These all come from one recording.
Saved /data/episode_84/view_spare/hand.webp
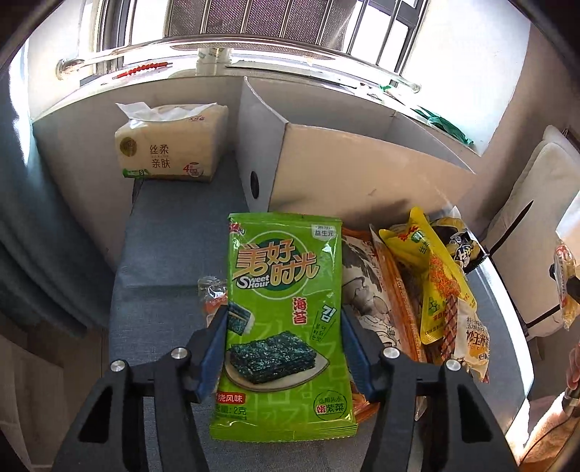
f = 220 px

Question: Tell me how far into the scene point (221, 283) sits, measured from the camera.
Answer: ~17.7 cm

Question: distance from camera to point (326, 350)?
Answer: ~10.2 cm

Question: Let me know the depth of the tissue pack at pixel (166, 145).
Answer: ~20.7 cm

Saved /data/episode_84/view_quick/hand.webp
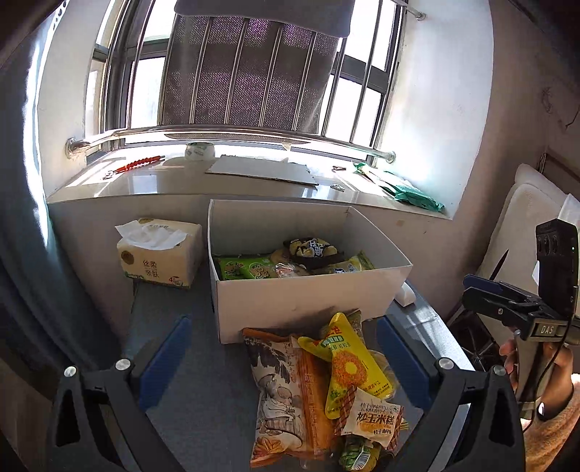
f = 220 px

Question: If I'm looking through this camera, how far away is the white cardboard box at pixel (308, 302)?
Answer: ~26.9 cm

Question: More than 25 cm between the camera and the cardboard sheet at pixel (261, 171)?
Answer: yep

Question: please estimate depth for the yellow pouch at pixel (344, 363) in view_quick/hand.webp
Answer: ~21.4 cm

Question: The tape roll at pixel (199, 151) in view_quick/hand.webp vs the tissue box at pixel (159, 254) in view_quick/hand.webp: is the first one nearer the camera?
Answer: nope

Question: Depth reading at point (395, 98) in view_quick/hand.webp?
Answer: ~79.5 cm

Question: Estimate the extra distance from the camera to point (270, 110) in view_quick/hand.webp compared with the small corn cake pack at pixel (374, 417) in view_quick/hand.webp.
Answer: ~53.7 cm

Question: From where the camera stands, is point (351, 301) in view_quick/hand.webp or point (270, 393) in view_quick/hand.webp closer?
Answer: point (270, 393) in view_quick/hand.webp

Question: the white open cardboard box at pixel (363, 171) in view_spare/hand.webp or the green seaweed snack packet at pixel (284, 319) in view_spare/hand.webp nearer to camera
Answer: the green seaweed snack packet

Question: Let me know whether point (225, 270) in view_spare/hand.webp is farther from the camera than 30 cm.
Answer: nope

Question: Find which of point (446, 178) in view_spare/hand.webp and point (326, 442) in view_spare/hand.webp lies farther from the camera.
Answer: point (446, 178) in view_spare/hand.webp

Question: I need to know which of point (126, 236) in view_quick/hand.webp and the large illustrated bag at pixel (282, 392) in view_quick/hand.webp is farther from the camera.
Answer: point (126, 236) in view_quick/hand.webp

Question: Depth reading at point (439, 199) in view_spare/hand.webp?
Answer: ~23.6 cm

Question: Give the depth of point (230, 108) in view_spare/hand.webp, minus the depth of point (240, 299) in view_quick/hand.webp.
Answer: 5.3 cm

